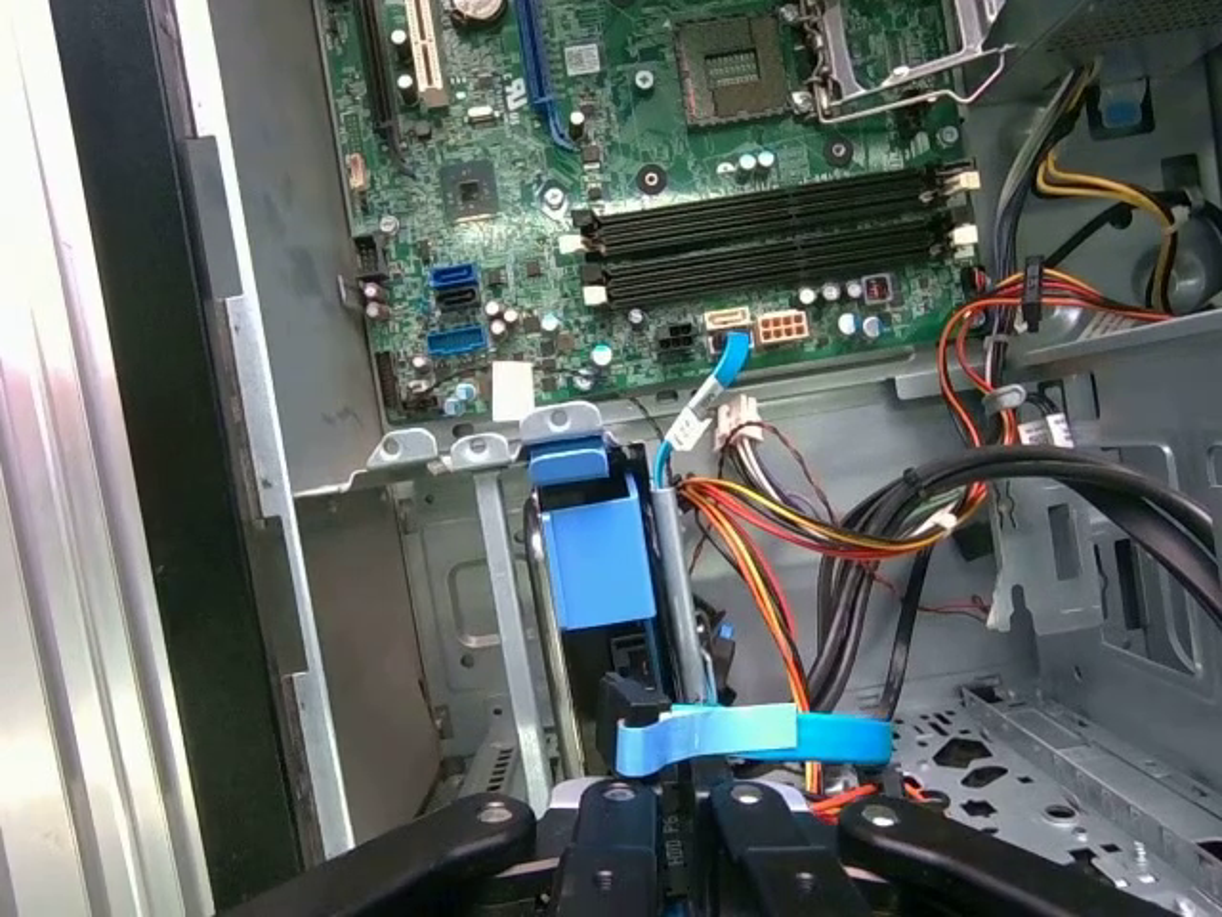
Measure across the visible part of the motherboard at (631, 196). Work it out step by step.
True size ≈ 24.3 cm
Edges: (351, 213), (968, 177)
Size in the image = √((968 - 351)² + (213 - 177)²) = 618 px
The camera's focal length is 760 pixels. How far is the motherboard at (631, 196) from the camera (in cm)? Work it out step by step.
Distance = focal length × true size / size in the image = 760 × 24.3 / 618 = 29.9 cm
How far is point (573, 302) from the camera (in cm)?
30.4
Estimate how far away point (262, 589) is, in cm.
15.0
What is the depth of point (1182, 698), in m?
0.232
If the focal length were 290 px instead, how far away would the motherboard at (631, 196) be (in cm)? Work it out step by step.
Distance = focal length × true size / size in the image = 290 × 24.3 / 618 = 11.4 cm
